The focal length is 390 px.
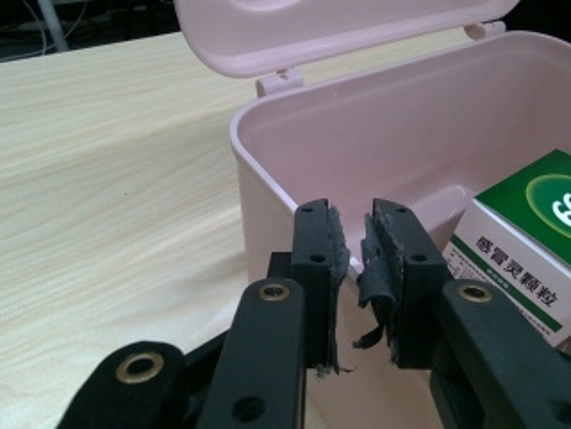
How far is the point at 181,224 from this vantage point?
0.922 feet

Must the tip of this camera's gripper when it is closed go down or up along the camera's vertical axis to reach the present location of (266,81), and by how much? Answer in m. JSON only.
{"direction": "up", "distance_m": 0.065}

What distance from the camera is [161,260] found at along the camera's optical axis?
10.26 inches

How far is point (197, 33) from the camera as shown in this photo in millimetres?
152

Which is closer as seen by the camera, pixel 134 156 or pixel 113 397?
pixel 113 397

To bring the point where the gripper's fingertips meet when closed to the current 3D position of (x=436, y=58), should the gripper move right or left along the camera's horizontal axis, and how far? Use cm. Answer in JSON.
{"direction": "right", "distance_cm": 6.2}

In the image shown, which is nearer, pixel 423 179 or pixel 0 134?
pixel 423 179

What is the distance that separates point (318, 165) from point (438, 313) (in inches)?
5.49

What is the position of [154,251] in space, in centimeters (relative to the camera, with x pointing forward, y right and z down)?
(26.5, -8.7, 2.4)

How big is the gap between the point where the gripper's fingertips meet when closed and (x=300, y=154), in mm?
87

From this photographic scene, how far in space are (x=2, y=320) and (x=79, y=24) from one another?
1.88m

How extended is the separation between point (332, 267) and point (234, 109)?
0.33 m

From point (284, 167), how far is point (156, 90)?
0.864 feet

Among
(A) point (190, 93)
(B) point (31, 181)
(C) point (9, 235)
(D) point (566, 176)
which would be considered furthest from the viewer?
(A) point (190, 93)

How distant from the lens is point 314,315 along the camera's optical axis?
78 millimetres

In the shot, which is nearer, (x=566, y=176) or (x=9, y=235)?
(x=566, y=176)

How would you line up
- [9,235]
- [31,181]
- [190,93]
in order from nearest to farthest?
1. [9,235]
2. [31,181]
3. [190,93]

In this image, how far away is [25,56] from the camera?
1.66 m

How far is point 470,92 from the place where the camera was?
0.24m

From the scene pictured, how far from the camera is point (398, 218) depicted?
0.09m

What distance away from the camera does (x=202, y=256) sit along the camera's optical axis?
26.3cm

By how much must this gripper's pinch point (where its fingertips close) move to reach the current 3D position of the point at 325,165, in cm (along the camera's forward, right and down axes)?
(9.5, 0.3, -3.4)

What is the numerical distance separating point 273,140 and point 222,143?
0.18 m

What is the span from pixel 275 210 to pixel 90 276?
18.1 cm

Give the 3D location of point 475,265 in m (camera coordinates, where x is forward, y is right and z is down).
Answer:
(0.211, 0.107, 0.029)

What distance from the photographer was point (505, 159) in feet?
0.90

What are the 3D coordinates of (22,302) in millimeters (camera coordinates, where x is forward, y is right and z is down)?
(238, -153, 52)
